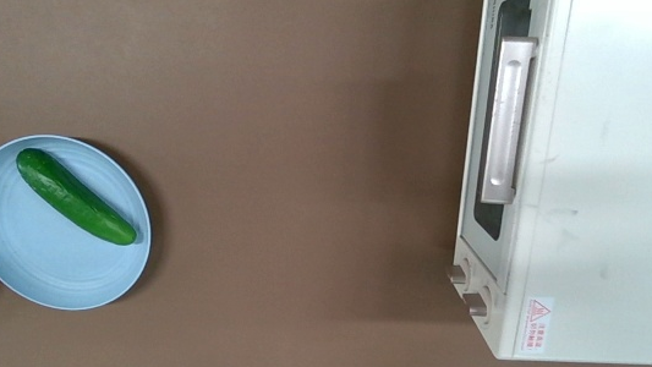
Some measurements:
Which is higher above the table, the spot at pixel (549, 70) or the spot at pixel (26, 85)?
The spot at pixel (549, 70)

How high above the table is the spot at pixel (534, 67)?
7.6 inches

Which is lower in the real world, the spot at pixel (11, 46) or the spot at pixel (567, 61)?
The spot at pixel (11, 46)

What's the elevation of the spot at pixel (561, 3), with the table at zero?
8.1 inches

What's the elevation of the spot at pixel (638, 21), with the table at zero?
8.3 inches

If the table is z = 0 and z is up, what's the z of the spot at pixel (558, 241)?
8.2 inches

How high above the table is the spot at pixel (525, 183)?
8.0 inches

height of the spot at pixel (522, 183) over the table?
7.9 inches

